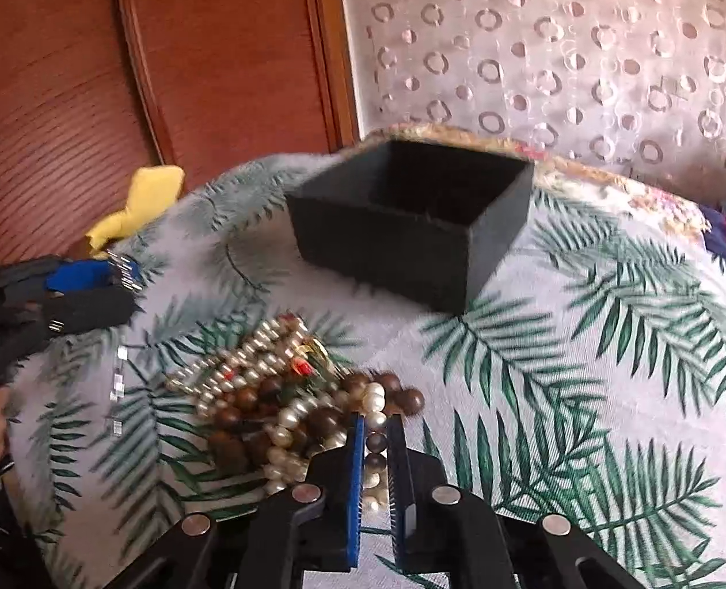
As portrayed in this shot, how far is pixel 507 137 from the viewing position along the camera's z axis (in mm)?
1788

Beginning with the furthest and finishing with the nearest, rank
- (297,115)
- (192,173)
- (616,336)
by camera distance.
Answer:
(297,115)
(192,173)
(616,336)

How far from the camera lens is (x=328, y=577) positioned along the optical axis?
10.0 cm

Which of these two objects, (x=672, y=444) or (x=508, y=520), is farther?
(x=672, y=444)

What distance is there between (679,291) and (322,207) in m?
0.258

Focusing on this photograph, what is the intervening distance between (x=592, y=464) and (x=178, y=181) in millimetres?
759

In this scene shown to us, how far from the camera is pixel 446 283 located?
0.592ft

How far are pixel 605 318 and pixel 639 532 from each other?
12.6cm

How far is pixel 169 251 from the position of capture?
12.31 inches

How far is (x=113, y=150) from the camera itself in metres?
0.681

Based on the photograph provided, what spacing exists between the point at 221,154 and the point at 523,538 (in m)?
1.116

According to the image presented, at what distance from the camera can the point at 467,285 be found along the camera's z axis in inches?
6.86

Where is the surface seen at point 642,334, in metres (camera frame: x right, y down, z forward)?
(0.165, 0.018, 0.161)

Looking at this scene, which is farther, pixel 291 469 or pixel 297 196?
pixel 297 196

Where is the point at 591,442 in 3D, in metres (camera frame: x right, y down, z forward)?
(0.101, 0.062, 0.123)

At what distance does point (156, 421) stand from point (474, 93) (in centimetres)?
212.7

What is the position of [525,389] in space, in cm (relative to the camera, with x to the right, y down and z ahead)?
(7.7, 4.4, 15.0)

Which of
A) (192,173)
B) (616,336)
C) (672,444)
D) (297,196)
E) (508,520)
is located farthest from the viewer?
(192,173)

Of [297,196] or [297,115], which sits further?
[297,115]

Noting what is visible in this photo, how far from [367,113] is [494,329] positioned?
7.692 feet

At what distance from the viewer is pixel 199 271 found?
0.272 meters

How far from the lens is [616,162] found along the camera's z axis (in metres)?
1.472

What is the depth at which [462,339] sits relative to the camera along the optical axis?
0.179 meters
